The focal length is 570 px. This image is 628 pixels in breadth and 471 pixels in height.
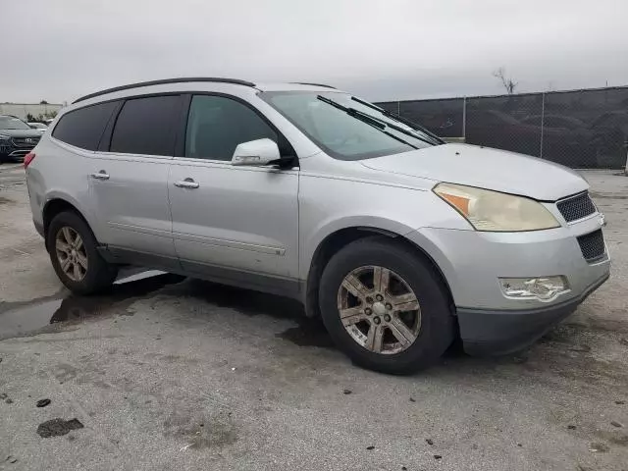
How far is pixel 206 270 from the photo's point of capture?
433 cm

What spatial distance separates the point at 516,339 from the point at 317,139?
174 cm

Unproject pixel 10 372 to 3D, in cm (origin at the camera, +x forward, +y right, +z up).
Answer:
(366, -194, -87)

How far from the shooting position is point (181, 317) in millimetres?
4621

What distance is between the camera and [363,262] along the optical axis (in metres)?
3.39

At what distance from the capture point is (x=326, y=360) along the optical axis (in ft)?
12.3

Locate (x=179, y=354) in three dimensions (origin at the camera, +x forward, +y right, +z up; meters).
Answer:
(3.88, -0.91, -0.81)

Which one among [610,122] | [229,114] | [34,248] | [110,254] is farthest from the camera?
[610,122]

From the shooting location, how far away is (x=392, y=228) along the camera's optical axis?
128 inches

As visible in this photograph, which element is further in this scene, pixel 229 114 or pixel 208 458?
pixel 229 114

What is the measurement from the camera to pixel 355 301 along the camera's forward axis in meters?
3.56

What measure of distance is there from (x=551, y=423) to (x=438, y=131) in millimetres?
12682

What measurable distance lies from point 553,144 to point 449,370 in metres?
11.4

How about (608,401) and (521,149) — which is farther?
(521,149)

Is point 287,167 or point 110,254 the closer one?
point 287,167

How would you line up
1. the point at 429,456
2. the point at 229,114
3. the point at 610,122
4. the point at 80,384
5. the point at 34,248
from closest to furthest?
the point at 429,456
the point at 80,384
the point at 229,114
the point at 34,248
the point at 610,122

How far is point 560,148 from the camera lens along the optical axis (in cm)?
1343

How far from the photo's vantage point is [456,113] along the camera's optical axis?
47.8ft

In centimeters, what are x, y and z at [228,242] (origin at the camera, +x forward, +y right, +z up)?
(405, -61, -5)

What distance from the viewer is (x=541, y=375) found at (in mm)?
3428

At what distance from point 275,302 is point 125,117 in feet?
6.66

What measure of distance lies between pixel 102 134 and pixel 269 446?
3324mm

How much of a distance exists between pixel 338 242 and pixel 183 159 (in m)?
1.44
